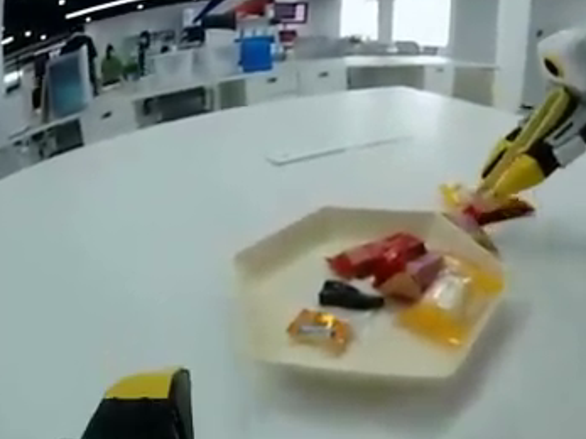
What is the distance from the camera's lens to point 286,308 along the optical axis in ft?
0.91

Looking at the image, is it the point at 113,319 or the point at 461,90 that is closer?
the point at 113,319

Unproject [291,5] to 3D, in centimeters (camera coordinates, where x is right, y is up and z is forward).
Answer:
(-23.2, 322.7, 479.8)

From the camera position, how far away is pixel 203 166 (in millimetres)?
632

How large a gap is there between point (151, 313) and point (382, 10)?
669.3 centimetres

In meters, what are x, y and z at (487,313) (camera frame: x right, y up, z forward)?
(0.127, -0.065, 0.208)

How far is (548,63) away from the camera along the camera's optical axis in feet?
0.83

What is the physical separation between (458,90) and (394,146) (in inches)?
146.20

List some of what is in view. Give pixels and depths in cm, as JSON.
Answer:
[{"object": "tray", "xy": [282, 252], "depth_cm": 32.8}]

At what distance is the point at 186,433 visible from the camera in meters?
0.09

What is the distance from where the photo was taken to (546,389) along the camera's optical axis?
169 millimetres

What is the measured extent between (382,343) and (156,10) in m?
7.76

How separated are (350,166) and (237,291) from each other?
1.150 ft

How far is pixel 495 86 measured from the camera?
3.60m

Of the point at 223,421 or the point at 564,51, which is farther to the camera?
the point at 564,51

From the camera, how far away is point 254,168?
594 millimetres

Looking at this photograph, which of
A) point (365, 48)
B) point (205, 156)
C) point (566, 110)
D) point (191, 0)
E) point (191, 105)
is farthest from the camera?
point (191, 0)

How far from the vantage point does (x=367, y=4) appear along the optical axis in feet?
18.64
